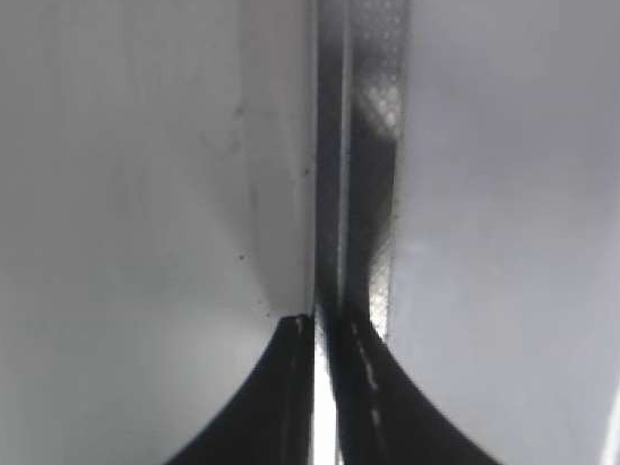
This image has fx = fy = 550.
Give me the range from the camera to the point at x=349, y=37. Roughly is fine. 10 cm
Quick one: the point at x=68, y=45 or the point at x=334, y=439, which is farther out from the camera? The point at x=334, y=439
Estimate how far from the lens the point at x=27, y=156 is. Roughly is fine. 11 cm
